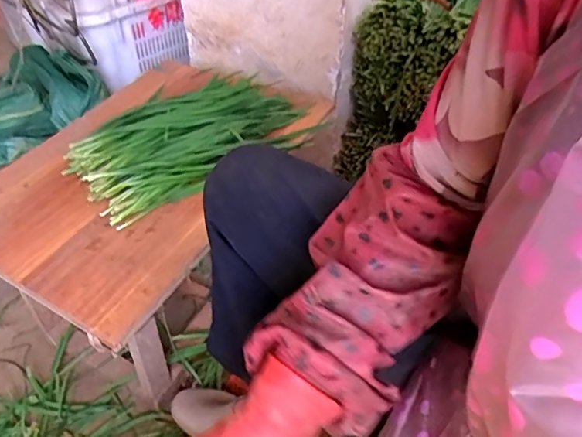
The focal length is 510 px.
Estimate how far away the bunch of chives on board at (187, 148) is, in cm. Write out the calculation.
Endpoints: (88, 198), (291, 102)
Real size ≈ 34.9 cm
Apparent size = √((291 - 88)² + (198 - 102)²) = 225 px
Depth = focal length · real size / apparent size = 510 · 34.9 / 225 = 79.1 cm
